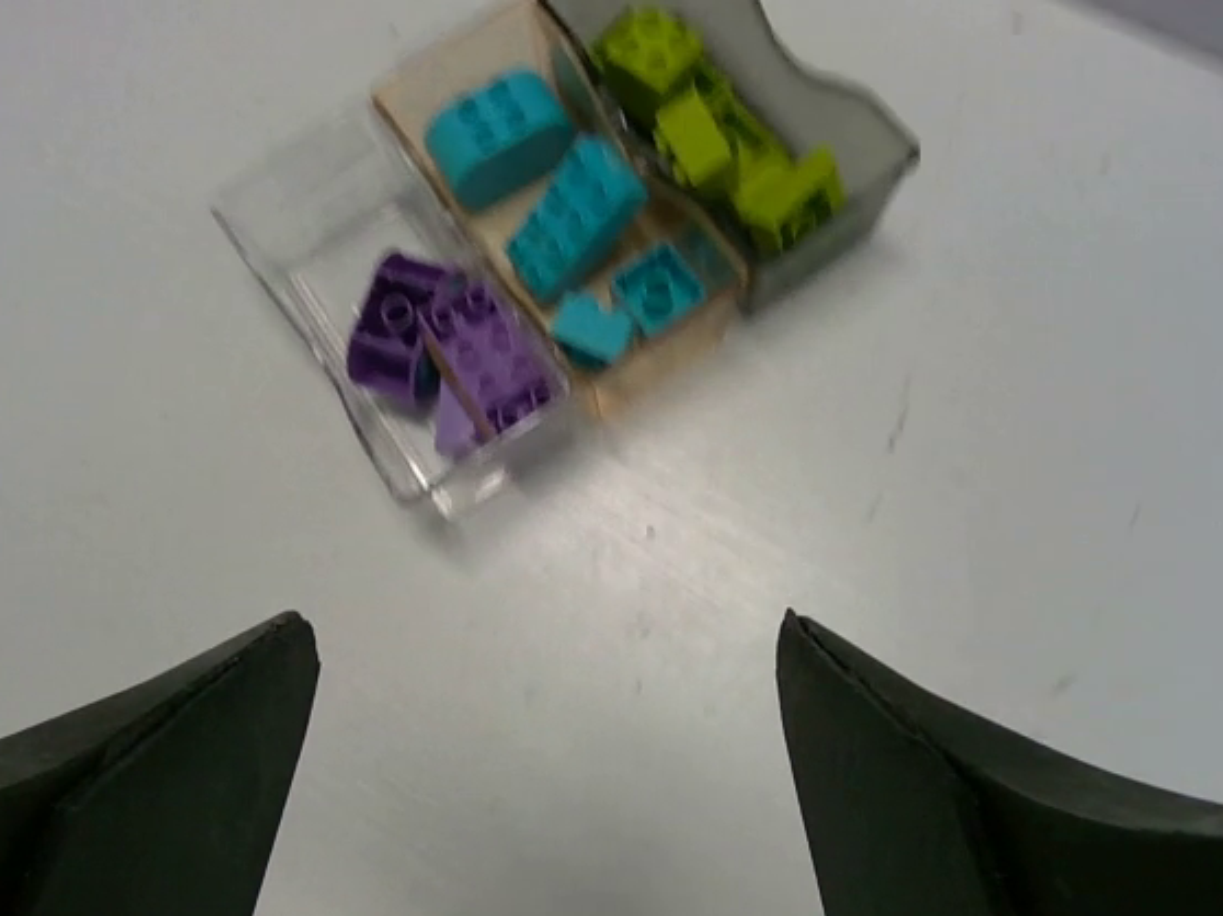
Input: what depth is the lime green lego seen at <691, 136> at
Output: 35.0 centimetres
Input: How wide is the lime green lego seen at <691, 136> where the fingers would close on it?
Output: 2.4 centimetres
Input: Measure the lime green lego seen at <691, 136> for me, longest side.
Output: 4.1 centimetres
